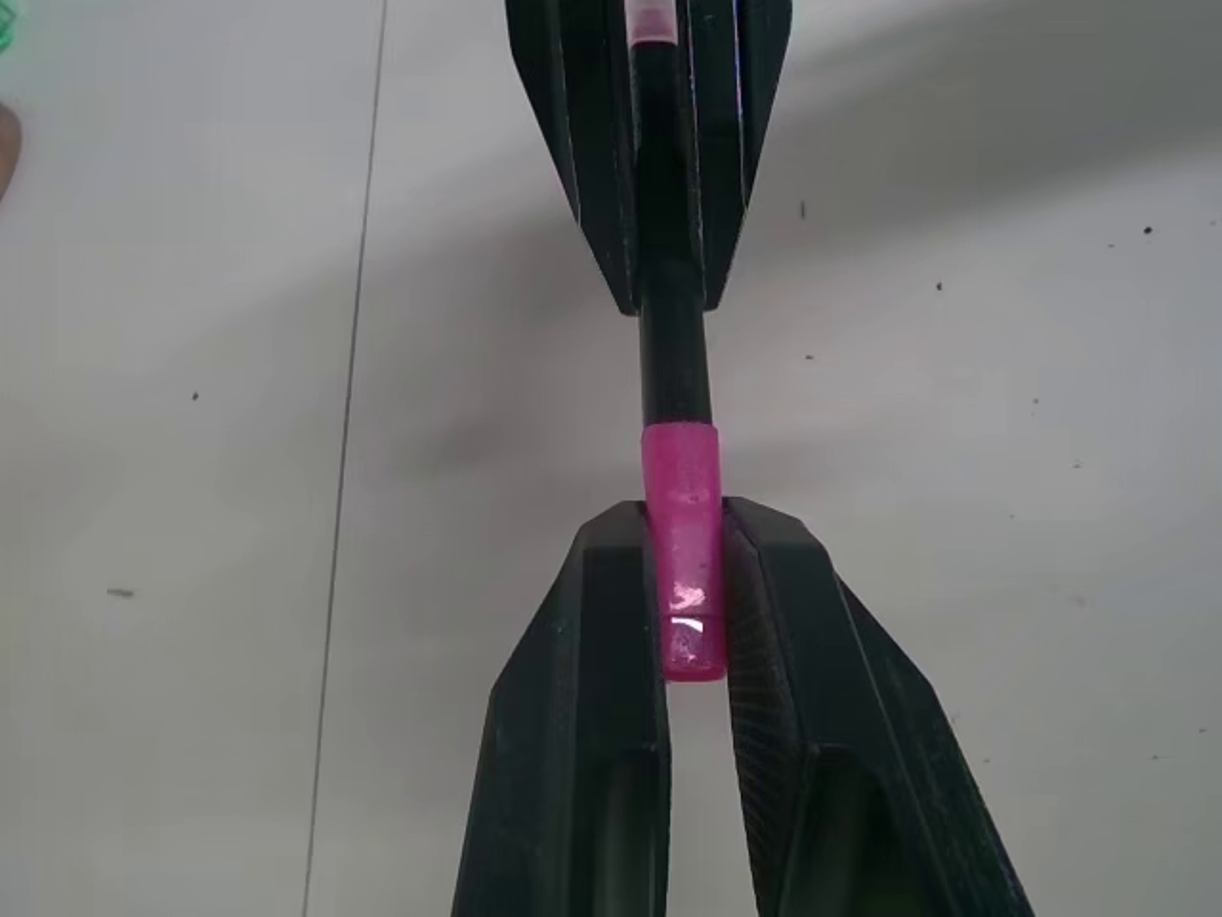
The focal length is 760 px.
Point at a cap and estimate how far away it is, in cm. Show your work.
Location: (686, 543)
Opposite edges: (679, 422), (689, 680)
Size in pixels = sqrt((689 - 679)^2 + (680 - 422)^2) = 258 px
Real size ≈ 3.3 cm
Distance = focal length * real size / size in pixels = 760 * 3.3 / 258 = 9.7 cm
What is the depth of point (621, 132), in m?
0.104
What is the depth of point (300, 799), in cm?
22.2
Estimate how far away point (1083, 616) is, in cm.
16.4
